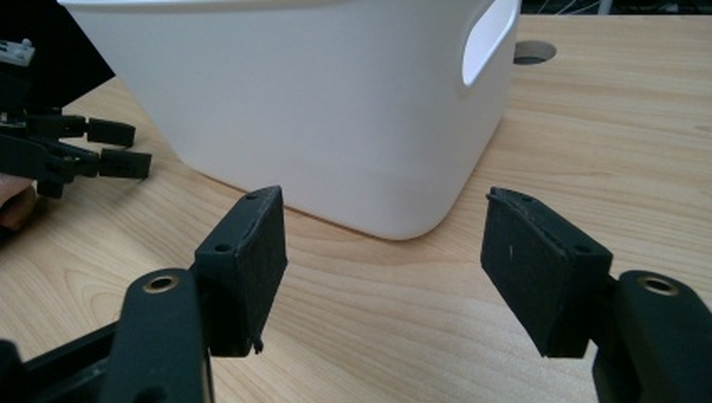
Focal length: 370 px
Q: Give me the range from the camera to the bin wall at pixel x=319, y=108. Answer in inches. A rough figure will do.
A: 6 in
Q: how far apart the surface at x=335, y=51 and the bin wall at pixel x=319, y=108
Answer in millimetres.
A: 31 mm
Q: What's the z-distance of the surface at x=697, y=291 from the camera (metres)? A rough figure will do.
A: 0.17 m
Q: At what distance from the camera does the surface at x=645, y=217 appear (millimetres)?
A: 205 mm
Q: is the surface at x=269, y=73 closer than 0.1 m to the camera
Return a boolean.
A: false
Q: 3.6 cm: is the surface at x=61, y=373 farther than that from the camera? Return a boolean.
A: true
